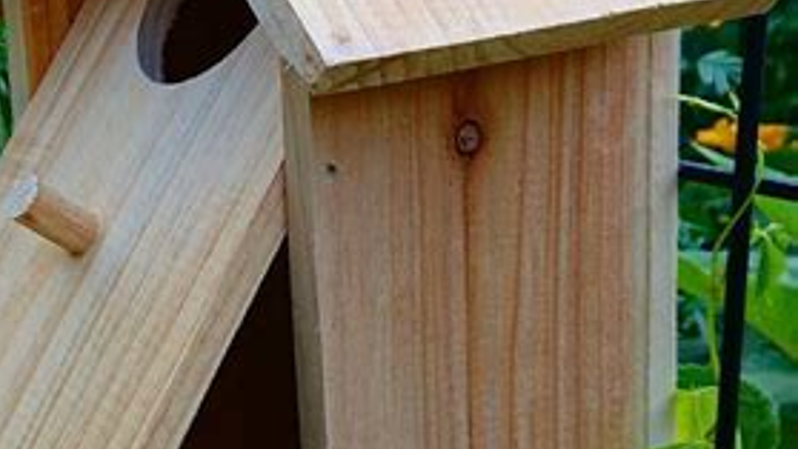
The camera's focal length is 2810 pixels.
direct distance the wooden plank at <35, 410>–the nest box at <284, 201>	0.068 m
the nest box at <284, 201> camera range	0.497 m
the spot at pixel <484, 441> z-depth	0.531 m
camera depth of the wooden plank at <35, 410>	0.529 m
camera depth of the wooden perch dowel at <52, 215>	0.527 m
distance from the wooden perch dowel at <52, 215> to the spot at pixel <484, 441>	0.092 m
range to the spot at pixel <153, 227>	0.522 m
